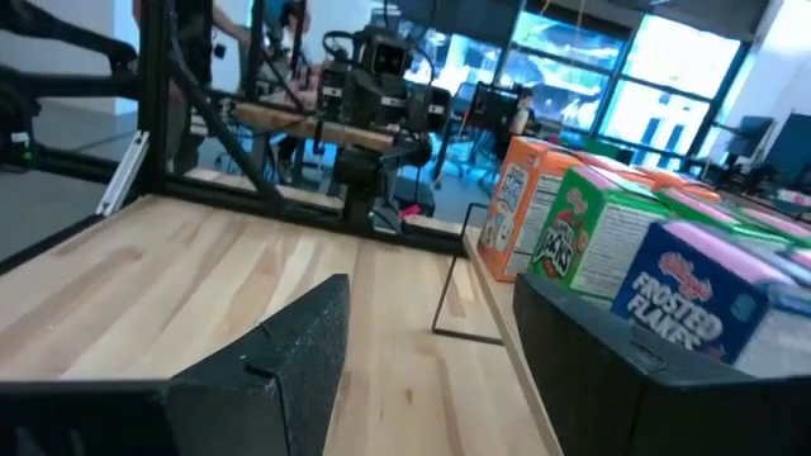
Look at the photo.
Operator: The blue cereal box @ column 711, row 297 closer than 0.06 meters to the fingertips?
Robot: No
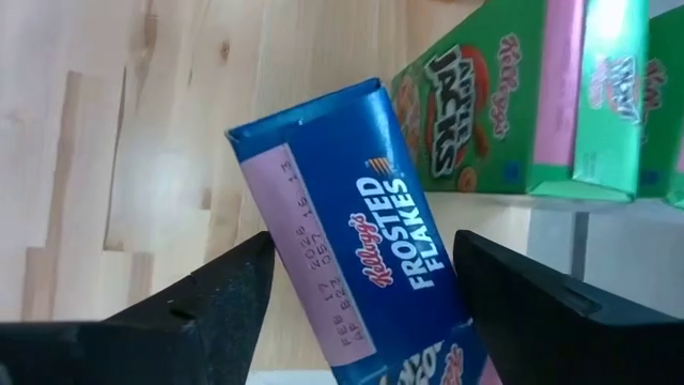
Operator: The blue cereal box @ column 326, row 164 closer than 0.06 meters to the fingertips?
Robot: Yes
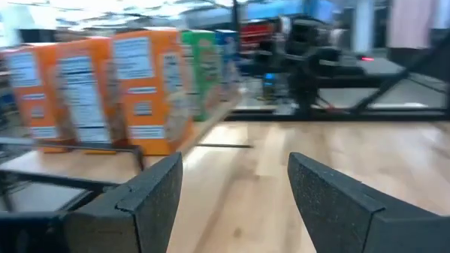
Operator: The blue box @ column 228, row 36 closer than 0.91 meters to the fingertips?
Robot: Yes
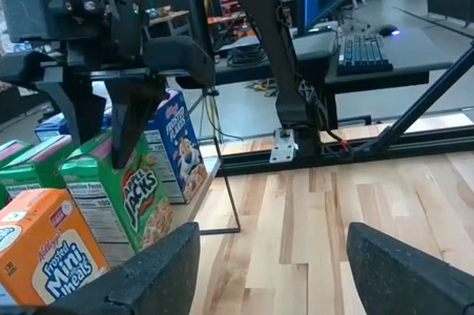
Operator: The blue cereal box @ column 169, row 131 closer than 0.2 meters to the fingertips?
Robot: No
